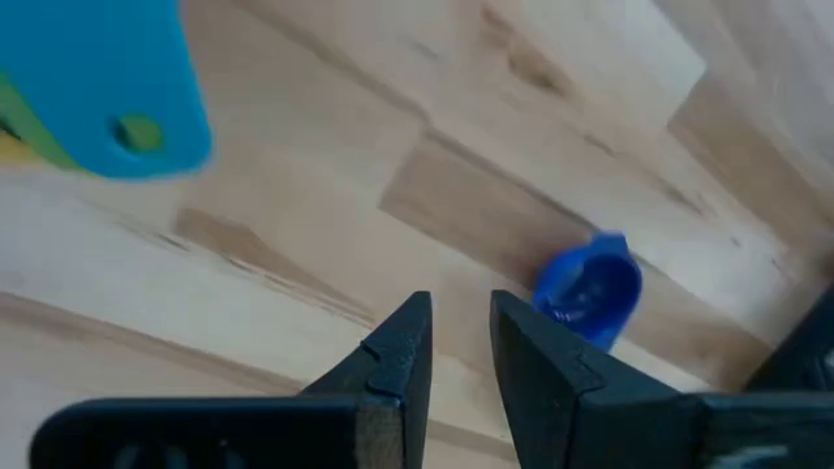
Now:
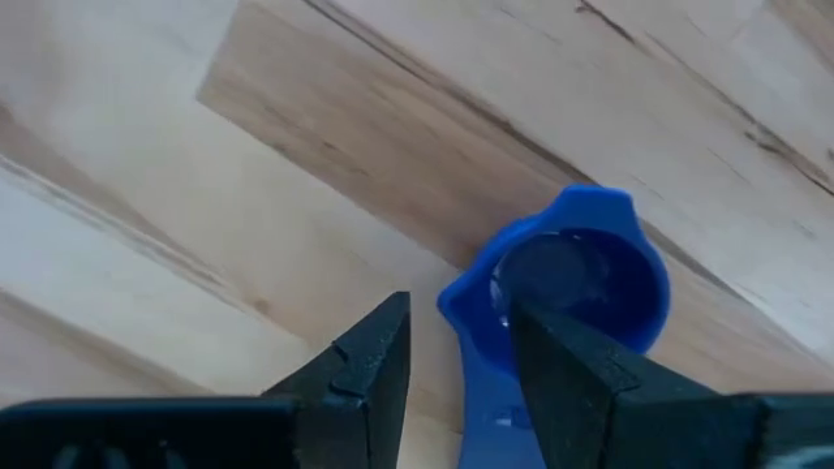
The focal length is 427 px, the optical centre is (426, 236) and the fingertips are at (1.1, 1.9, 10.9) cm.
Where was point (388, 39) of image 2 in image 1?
[487, 161]
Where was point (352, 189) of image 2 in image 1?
[467, 250]
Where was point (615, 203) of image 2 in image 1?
[618, 240]
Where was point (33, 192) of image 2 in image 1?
[256, 281]
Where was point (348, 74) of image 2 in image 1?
[465, 183]
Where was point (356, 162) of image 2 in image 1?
[469, 233]
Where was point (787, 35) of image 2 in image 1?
[676, 143]
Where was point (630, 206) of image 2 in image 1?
[624, 240]
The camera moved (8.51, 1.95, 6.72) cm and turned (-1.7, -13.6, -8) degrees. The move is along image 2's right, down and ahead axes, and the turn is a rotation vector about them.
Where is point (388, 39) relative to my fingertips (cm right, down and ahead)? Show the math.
In image 1: (487, 161)
Lens distortion: small
Without the rotation = (487, 161) rotated by (1.7, 13.6, 8) degrees = (608, 160)
Shift in x = 608 - 388 = 220 px
Pixels from centre = 608 - 426 = 182 px
Depth = (focal length * move right - pixels from centre * move ahead) / shift = (427 * 8.51 - 182 * 6.72) / 220 = (3633.77 - 1223.04) / 220 = 2410.73 / 220 = 11.0 cm
Right of the camera = (x - centre x) * depth / focal length = (388 - 426) * 11.0 / 427 = -1.0 cm
Down from the camera = (y - centre y) * depth / focal length = (39 - 236) * 11.0 / 427 = -5.1 cm
From the fingertips = (right, down, depth) - fingertips = (-1.0, -5.1, 11.0) - (1.1, 1.9, 10.9) = (-2.1, -7.0, 0.1) cm
Between the fingers? no
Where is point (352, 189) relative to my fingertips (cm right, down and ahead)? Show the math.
In image 1: (467, 250)
Lens distortion: small
Without the rotation = (467, 250) rotated by (1.7, 13.6, 8) degrees = (572, 251)
Shift in x = 572 - 352 = 220 px
Pixels from centre = 572 - 426 = 146 px
Depth = (focal length * move right - pixels from centre * move ahead) / shift = (427 * 8.51 - 146 * 6.72) / 220 = (3633.77 - 981.12) / 220 = 2652.65 / 220 = 12.1 cm
Right of the camera = (x - centre x) * depth / focal length = (352 - 426) * 12.1 / 427 = -2.1 cm
Down from the camera = (y - centre y) * depth / focal length = (189 - 236) * 12.1 / 427 = -1.3 cm
From the fingertips = (right, down, depth) - fingertips = (-2.1, -1.3, 12.1) - (1.1, 1.9, 10.9) = (-3.2, -3.2, 1.2) cm
Between the fingers? no
